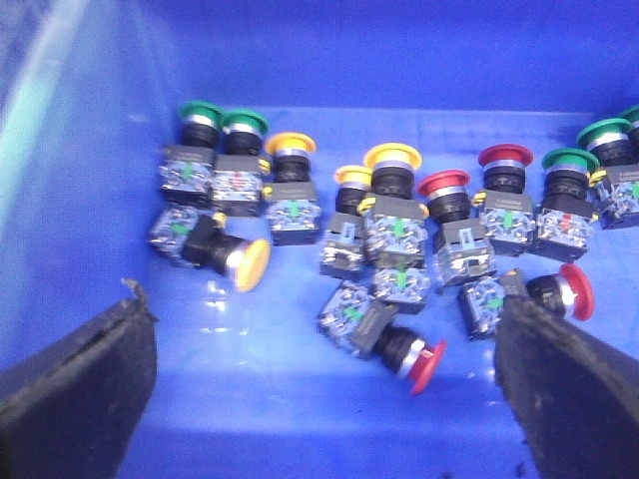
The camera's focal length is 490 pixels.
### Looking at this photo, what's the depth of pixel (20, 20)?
28.7 centimetres

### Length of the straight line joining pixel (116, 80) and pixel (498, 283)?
26.9 centimetres

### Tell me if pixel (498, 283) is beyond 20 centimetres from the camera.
yes

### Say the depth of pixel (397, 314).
34.1 centimetres

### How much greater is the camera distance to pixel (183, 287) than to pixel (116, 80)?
5.9 centimetres

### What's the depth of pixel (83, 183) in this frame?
25.2 centimetres

